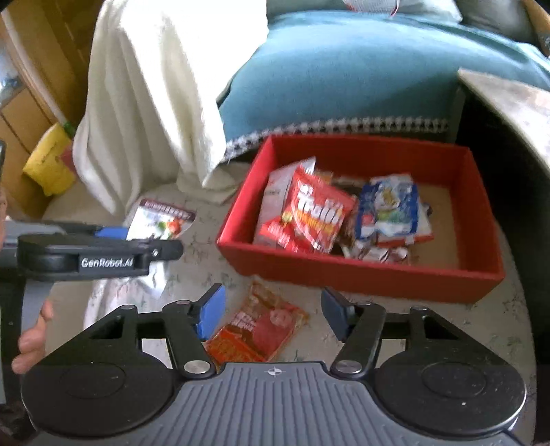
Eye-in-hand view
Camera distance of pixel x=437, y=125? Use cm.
31.2 cm

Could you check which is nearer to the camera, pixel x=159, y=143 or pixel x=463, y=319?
pixel x=463, y=319

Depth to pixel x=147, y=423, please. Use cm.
3.5 cm

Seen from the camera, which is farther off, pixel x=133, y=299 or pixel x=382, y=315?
pixel x=133, y=299

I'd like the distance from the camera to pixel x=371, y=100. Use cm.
29.7 cm

